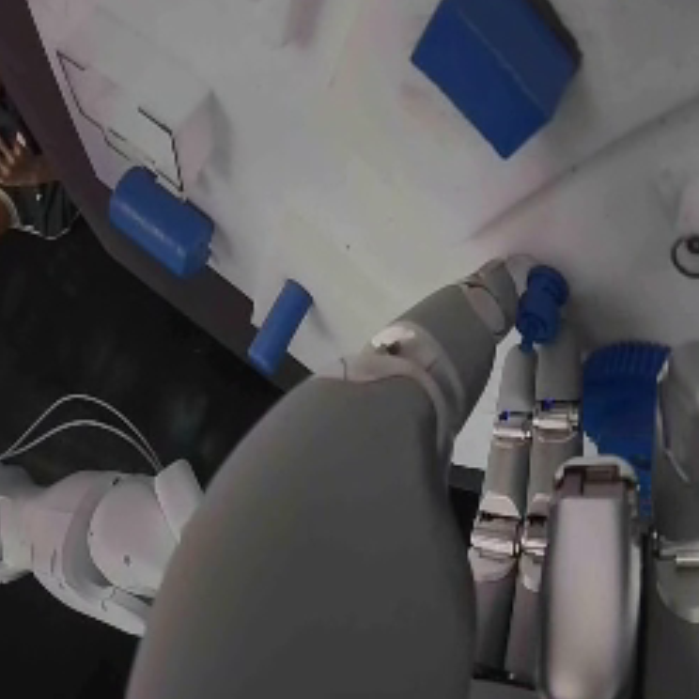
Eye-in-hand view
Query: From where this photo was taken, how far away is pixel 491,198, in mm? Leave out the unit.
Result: 87
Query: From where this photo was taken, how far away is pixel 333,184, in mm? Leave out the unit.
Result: 129
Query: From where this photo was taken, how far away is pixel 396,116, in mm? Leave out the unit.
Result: 86
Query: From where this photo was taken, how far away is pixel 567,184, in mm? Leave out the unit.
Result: 77
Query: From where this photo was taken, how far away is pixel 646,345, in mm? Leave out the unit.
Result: 87
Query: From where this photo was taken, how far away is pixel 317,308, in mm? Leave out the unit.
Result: 197
